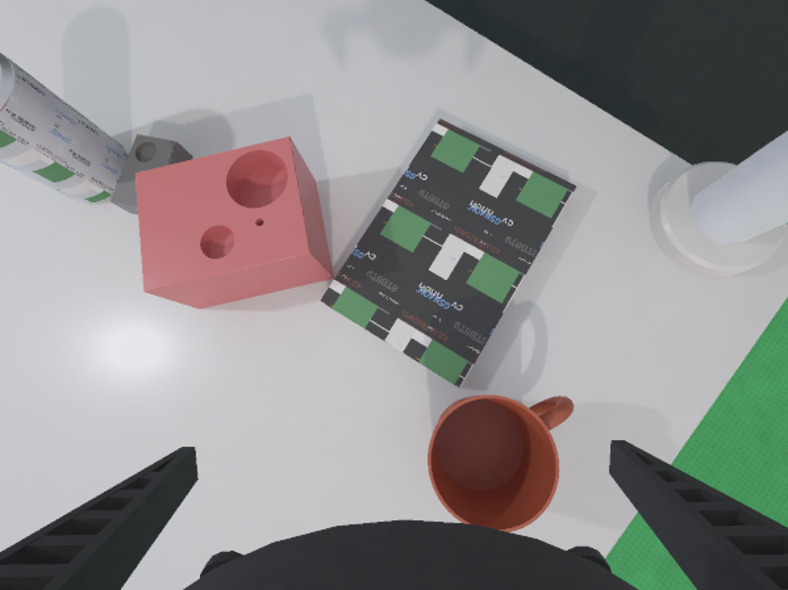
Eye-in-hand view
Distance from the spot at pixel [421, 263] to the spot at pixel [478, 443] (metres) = 0.141
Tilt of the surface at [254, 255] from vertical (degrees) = 90
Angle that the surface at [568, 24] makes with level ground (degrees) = 90
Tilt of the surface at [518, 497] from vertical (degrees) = 2
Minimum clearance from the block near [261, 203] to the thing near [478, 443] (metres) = 0.135
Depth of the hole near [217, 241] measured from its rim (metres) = 0.012
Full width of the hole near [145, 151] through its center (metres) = 0.019
